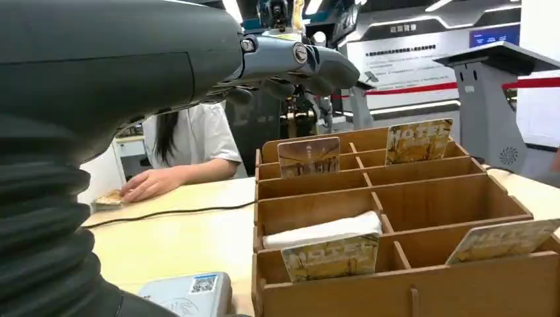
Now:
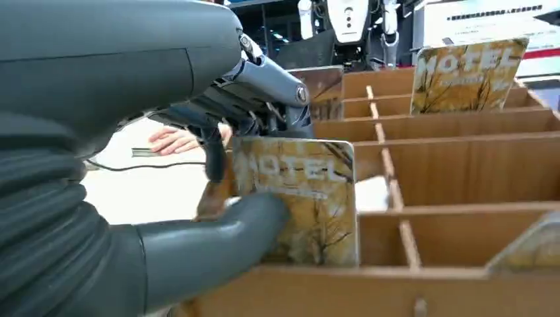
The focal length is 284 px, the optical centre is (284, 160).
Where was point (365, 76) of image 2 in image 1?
[346, 135]
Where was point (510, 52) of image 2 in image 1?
[443, 126]
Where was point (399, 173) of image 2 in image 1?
[385, 208]
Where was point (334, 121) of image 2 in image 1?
[333, 172]
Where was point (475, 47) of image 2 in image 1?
[423, 124]
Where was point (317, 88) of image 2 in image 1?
[322, 152]
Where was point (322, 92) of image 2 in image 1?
[325, 153]
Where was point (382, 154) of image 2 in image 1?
[372, 195]
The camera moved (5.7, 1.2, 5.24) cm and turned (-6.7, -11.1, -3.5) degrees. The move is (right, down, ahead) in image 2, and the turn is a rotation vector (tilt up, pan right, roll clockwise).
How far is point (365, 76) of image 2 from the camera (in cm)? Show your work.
Same point in image 1: (346, 135)
Lens distortion: small
Corrected for the turn = (346, 135) rotated by (6.7, 11.1, 3.5) degrees = (411, 104)
Disparity in x = 411 - 365 = 46 px
Pixels from centre = 411 - 284 = 127 px
Depth = (focal length × move right - pixels from centre × move ahead) / disparity = (284 × 5.7 - 127 × 5.24) / 46 = (1618.8 - 665.48) / 46 = 953.32 / 46 = 20.7 cm
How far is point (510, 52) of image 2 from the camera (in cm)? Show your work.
Same point in image 1: (443, 126)
Lens distortion: small
Corrected for the turn = (443, 126) rotated by (6.7, 11.1, 3.5) degrees = (533, 97)
Disparity in y = 97 - 52 = 45 px
Pixels from centre = 97 - 160 = -63 px
Depth = (focal length × move down - pixels from centre × move ahead) / disparity = (284 × 1.2 - (-63) × 5.24) / 45 = (340.8 - (-330.12)) / 45 = 670.92 / 45 = 14.9 cm
